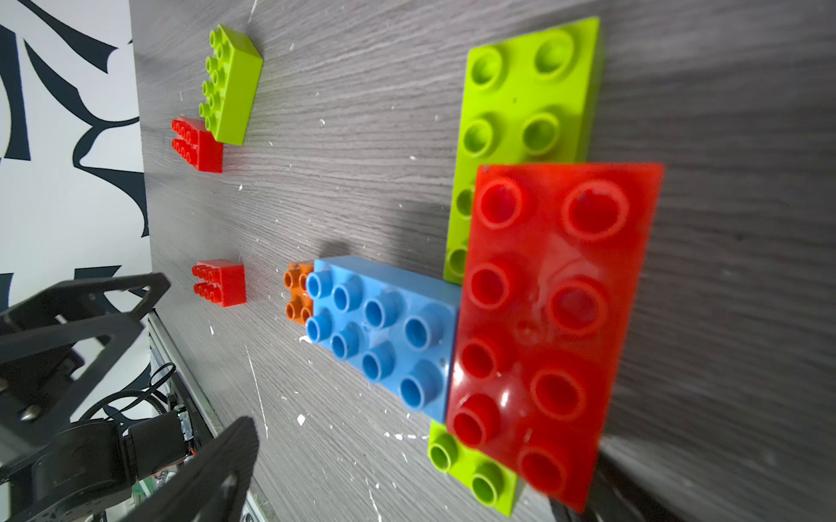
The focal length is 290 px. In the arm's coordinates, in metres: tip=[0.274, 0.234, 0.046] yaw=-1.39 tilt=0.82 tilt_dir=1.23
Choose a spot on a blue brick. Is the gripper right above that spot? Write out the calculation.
Blue brick: pixel (383, 326)
Going straight down, the gripper lands at: (423, 416)
Error right in the picture ~ -0.002 m
Error up in the picture ~ 0.034 m
Picture right, in the arm's axes = (cos(yaw), sin(yaw)) = (cos(-1.39), sin(-1.39)) = (0.180, -0.984)
Picture up, in the arm's axes = (-sin(yaw), cos(yaw)) = (0.984, 0.180)
Move = error right * picture right + error up * picture up = -0.002 * (0.180, -0.984) + 0.034 * (0.984, 0.180) = (0.033, 0.008) m
New position = tip + move = (0.274, 0.234) + (0.033, 0.008) = (0.307, 0.242) m
Distance to move = sqrt(0.033**2 + 0.008**2) = 0.034 m
Lined up (within 0.02 m)? 0.034 >= 0.02, so no
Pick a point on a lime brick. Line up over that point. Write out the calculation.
Lime brick: pixel (520, 103)
Going straight down, the gripper lands at: (423, 416)
Error right in the picture ~ 0.030 m
Error up in the picture ~ 0.090 m
Picture right, in the arm's axes = (cos(yaw), sin(yaw)) = (cos(-1.39), sin(-1.39)) = (0.180, -0.984)
Picture up, in the arm's axes = (-sin(yaw), cos(yaw)) = (0.984, 0.180)
Move = error right * picture right + error up * picture up = 0.030 * (0.180, -0.984) + 0.090 * (0.984, 0.180) = (0.094, -0.013) m
New position = tip + move = (0.274, 0.234) + (0.094, -0.013) = (0.368, 0.221) m
Distance to move = sqrt(0.094**2 + (-0.013)**2) = 0.095 m
Lined up before moving (within 0.02 m)? 0.095 >= 0.02, so no
